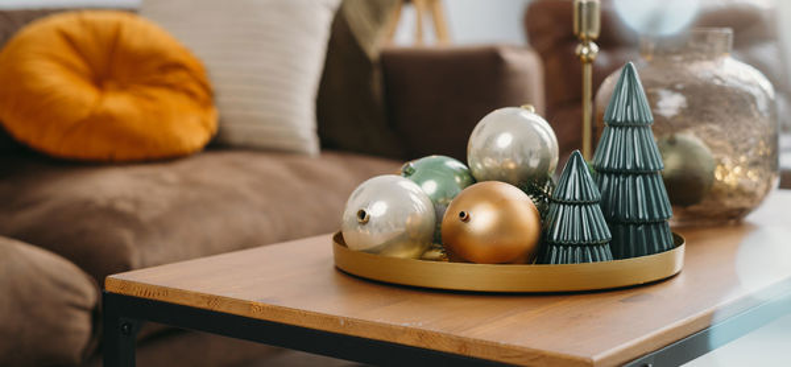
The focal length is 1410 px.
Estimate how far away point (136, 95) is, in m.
2.039
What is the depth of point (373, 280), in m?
1.203
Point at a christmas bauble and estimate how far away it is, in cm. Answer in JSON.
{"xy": [492, 225], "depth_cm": 116.0}
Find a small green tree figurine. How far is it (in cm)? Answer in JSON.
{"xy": [632, 173], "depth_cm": 124.4}
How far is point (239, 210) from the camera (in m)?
1.813
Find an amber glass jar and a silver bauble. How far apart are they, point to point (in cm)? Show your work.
Amber glass jar: at (707, 124), depth ~ 149.8 cm
Silver bauble: at (389, 218), depth ~ 120.5 cm
Gap in the image plane ~ 34.9 cm
Depth gap = 149.8 - 120.5 = 29.3 cm
Distance = sqrt(gap in the image plane**2 + depth gap**2) = sqrt(34.9**2 + 29.3**2) = 45.6 cm
